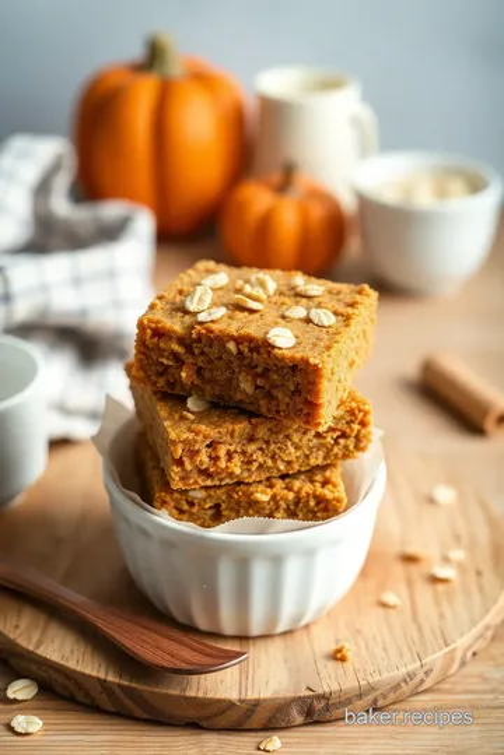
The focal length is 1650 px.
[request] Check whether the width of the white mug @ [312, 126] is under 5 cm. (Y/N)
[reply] N
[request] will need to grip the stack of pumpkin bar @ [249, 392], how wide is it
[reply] ~9.6 cm
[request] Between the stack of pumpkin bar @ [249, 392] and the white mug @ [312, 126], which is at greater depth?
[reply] The white mug
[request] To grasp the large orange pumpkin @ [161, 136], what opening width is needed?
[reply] ~11.4 cm
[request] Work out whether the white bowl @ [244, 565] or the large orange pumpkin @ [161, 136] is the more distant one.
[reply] The large orange pumpkin
